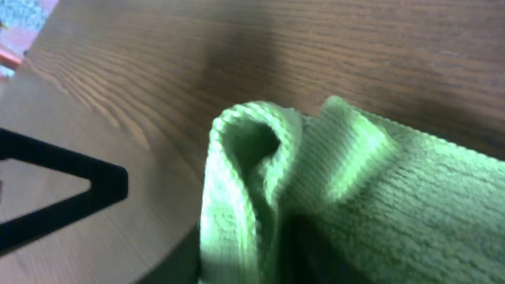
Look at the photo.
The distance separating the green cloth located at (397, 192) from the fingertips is 6 cm.
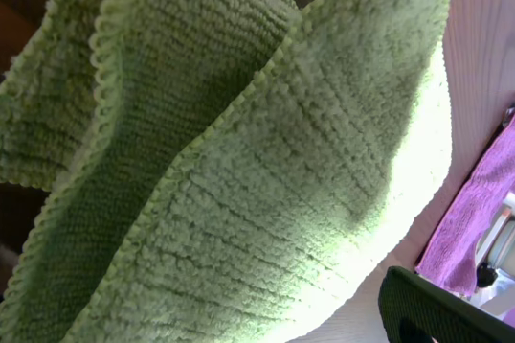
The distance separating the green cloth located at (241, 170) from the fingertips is 4 cm.
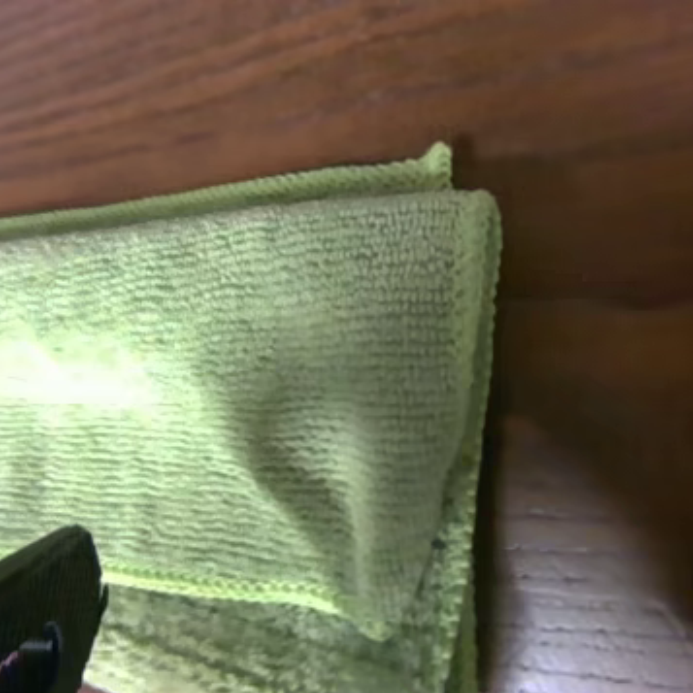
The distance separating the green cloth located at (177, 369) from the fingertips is 6 cm.
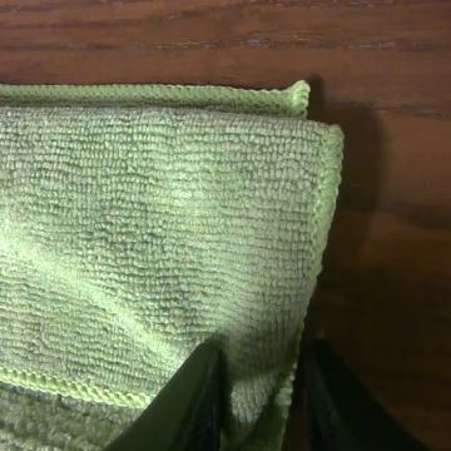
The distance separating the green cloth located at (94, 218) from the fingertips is 6 cm.
